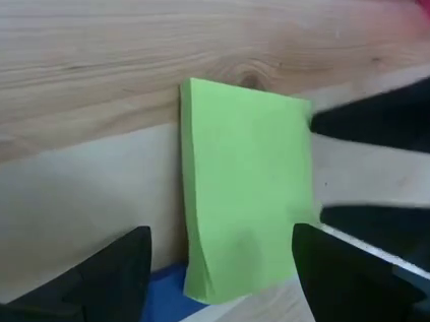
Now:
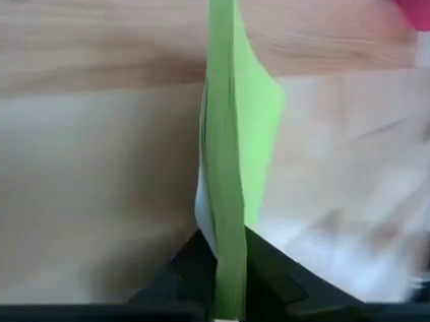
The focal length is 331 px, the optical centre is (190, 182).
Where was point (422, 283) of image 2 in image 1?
out of view
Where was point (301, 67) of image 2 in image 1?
[320, 80]
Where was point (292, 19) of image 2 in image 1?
[308, 39]
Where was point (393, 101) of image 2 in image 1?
hidden
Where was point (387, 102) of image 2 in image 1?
hidden
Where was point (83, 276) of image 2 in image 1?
hidden
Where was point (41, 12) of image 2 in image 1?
[99, 74]
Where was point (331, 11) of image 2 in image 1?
[347, 24]
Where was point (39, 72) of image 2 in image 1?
[100, 121]
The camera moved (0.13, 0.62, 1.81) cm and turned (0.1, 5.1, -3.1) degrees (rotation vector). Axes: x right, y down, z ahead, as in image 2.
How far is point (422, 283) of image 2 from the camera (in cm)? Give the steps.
Match in image 1: out of view, so can't triangulate
Depth by eye ≈ 53.0 cm
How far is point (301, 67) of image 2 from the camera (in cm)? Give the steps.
Match in image 1: (320, 80)
Lens distortion: small
With the camera's turn undone = (320, 80) rotated by (-0.1, -5.1, 3.1) degrees = (292, 90)
Parallax in y = 90 − 67 = 23 px
Pixels from centre = 90 − 182 = -92 px
Depth = (focal length × move down − pixels from centre × move ahead) ÷ parallax = (331 × 0.62 − (-92) × 1.81) ÷ 23 = (205.22 − (-166.52)) ÷ 23 = 371.74 ÷ 23 = 16.2 cm
